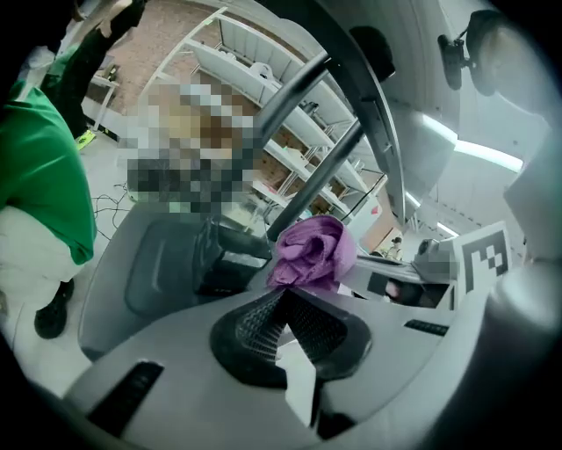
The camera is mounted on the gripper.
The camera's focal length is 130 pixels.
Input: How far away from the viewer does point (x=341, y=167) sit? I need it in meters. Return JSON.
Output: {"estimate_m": 1.663}
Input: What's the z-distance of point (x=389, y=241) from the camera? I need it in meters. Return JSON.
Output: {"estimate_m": 3.395}
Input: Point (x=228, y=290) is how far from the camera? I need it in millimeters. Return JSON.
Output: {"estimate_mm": 153}
